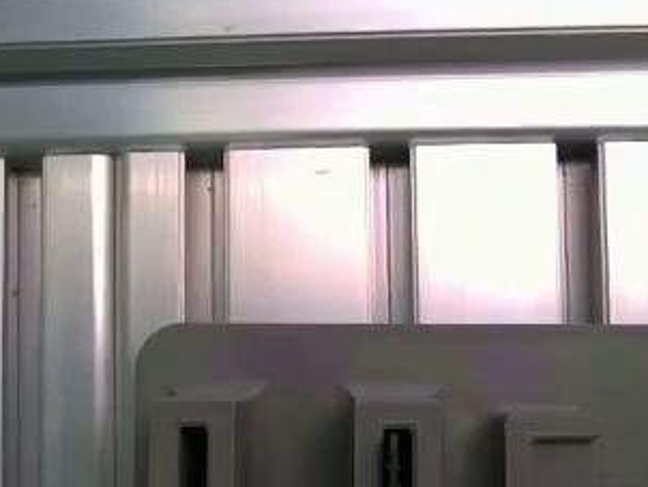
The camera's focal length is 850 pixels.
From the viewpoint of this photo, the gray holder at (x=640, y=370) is 17 centimetres away.
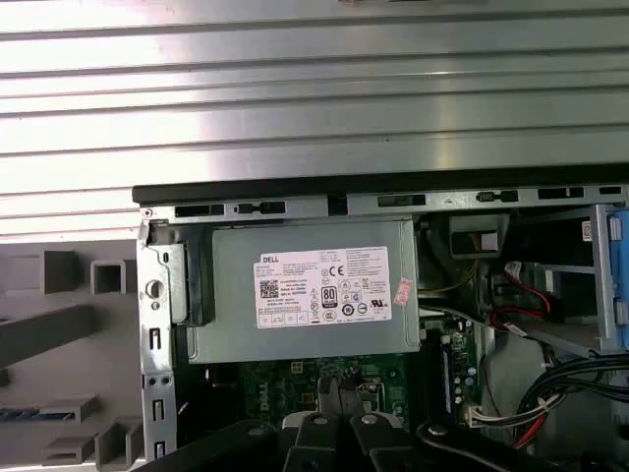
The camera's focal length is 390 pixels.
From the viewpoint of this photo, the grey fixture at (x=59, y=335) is 32 centimetres away.
